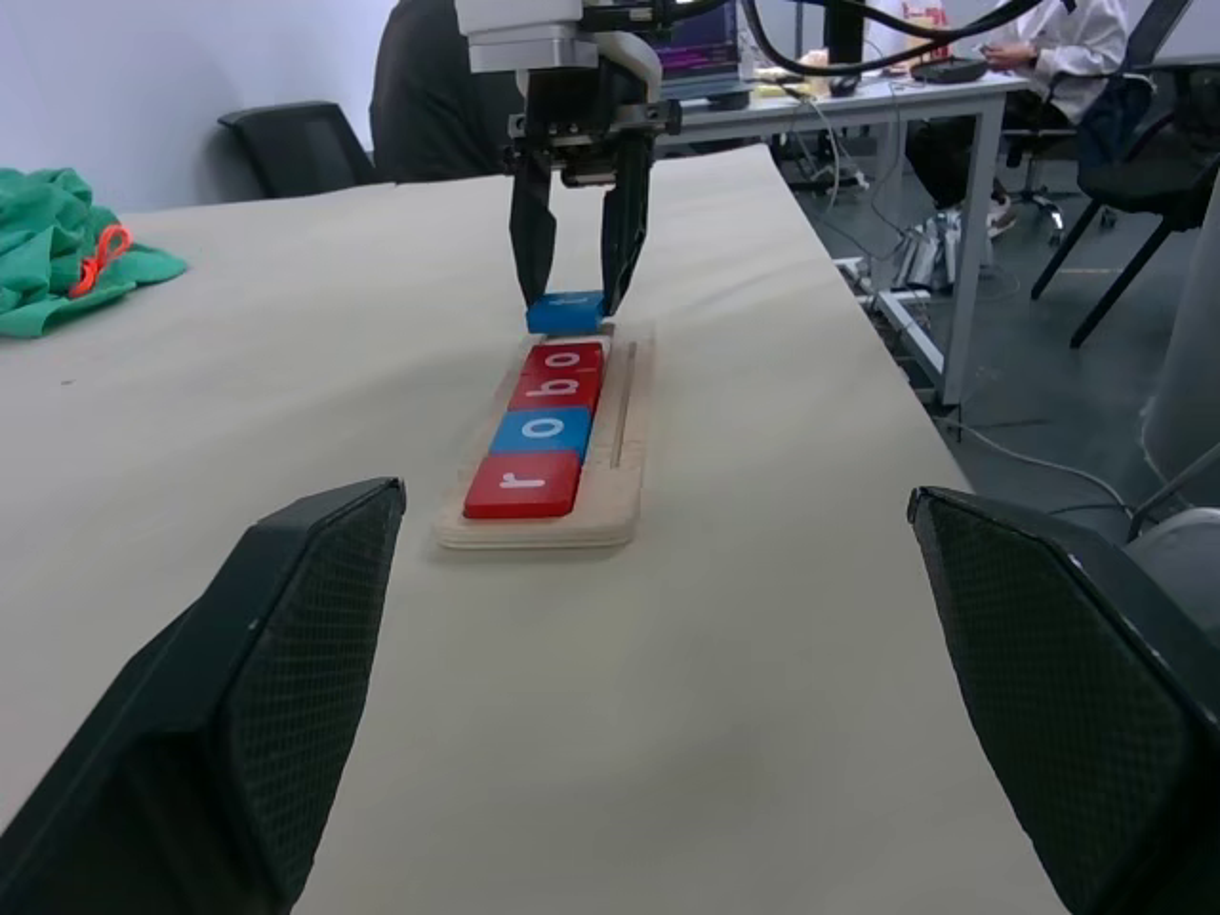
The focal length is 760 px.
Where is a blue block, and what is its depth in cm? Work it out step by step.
Location: (527, 429)
Edge pixels: (500, 426), (589, 436)
Apparent size = √((589 − 500)² + (436 − 426)²) = 90 px
Actual size ≈ 3.1 cm
Depth = focal length × actual size ÷ apparent size = 760 × 3.1 ÷ 90 = 26.2 cm
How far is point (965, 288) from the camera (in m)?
1.35
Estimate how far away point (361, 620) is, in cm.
8.5
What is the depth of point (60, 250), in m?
0.49
